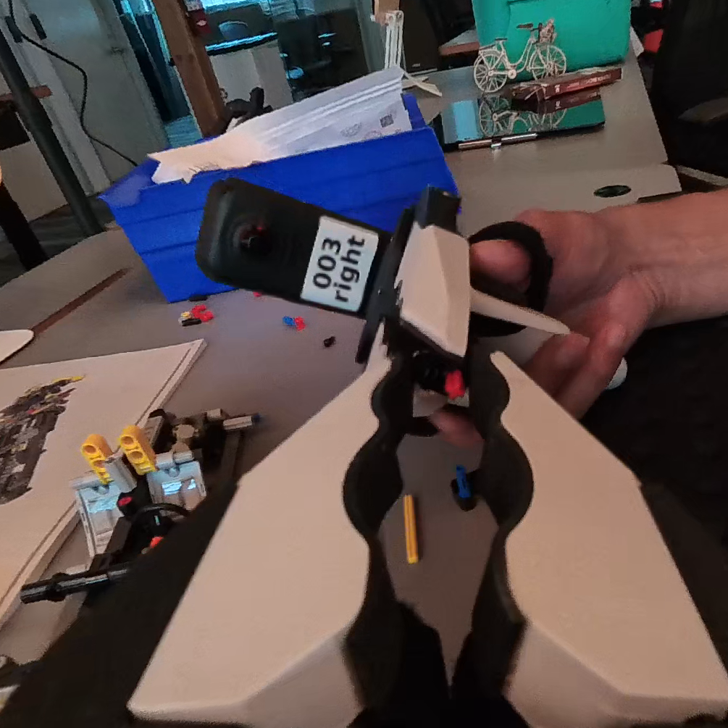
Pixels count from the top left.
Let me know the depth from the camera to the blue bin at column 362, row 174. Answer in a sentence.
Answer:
From the lens, the blue bin at column 362, row 174 is about 51.6 cm away.
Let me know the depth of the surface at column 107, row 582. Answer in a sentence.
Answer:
From the lens, the surface at column 107, row 582 is about 22.1 cm away.
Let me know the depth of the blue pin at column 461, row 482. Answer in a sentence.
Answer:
From the lens, the blue pin at column 461, row 482 is about 25.3 cm away.
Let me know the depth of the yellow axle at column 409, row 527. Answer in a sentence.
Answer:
From the lens, the yellow axle at column 409, row 527 is about 25.0 cm away.
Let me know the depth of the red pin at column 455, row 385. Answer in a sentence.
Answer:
From the lens, the red pin at column 455, row 385 is about 14.1 cm away.
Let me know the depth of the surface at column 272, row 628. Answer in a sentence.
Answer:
From the lens, the surface at column 272, row 628 is about 7.1 cm away.
